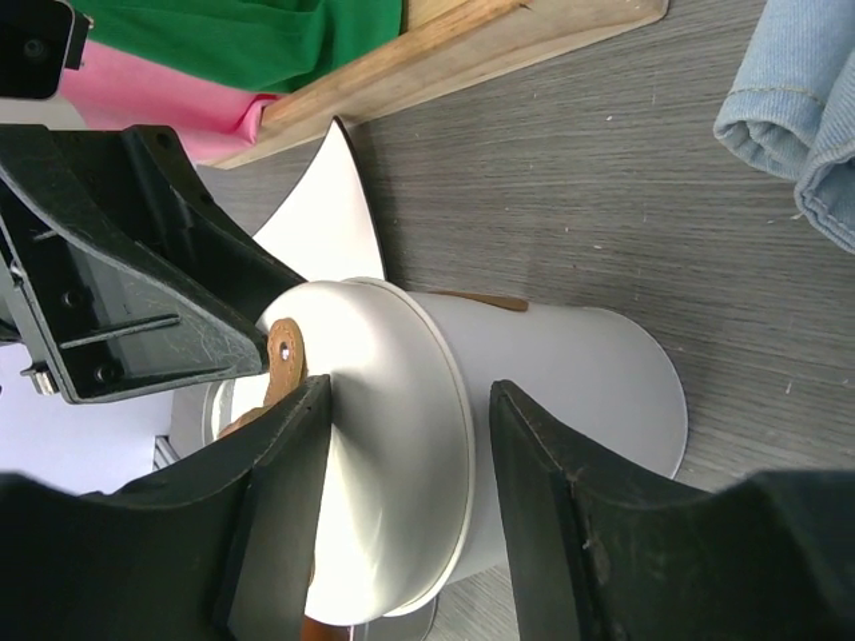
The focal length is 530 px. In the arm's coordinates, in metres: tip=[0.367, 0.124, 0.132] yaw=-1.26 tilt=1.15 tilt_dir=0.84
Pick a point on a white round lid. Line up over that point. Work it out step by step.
White round lid: at (398, 486)
Where the gripper would land: (412, 389)
Error right in the picture ≈ 0.011 m, after correcting for the viewing angle (in raw pixels, the point is left of the landing spot)
Error up in the picture ≈ -0.022 m
Picture right, in the arm's axes = (cos(yaw), sin(yaw)) = (cos(-1.26), sin(-1.26)) = (0.306, -0.952)
Picture up, in the arm's axes = (-sin(yaw), cos(yaw)) = (0.952, 0.306)
Move = error right · picture right + error up · picture up = 0.011 · (0.306, -0.952) + (-0.022) · (0.952, 0.306) = (-0.018, -0.017) m
Goal = tip + move = (0.367, 0.124) + (-0.018, -0.017) = (0.349, 0.107) m
Length of the move = √((-0.018)² + (-0.017)²) = 0.025 m
Lined up to begin with (within 0.02 m)? 0.025 ≥ 0.02, so no
